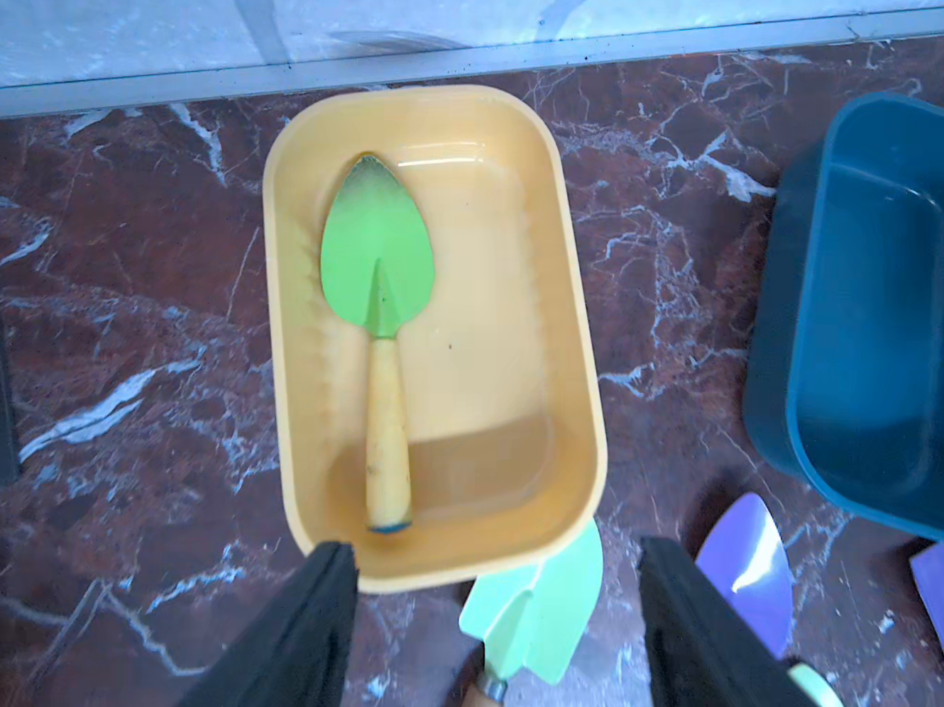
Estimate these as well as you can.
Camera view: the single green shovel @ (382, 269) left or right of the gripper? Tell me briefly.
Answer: Left, I think.
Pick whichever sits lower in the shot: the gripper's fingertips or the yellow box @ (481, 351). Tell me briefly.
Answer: The gripper's fingertips are lower in the shot.
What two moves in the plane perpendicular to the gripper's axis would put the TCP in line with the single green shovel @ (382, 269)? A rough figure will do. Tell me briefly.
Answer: Move 72 millimeters left and 38 millimeters down.
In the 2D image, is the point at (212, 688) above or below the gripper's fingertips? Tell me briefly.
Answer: The point at (212, 688) appears below the gripper's fingertips in the 2D image.
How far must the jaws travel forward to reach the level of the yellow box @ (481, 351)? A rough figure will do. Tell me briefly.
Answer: The yellow box @ (481, 351): 201 millimeters.
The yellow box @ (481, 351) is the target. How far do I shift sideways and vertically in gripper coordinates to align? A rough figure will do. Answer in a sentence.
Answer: It's 8 millimeters left and 85 millimeters down in the gripper's frame.
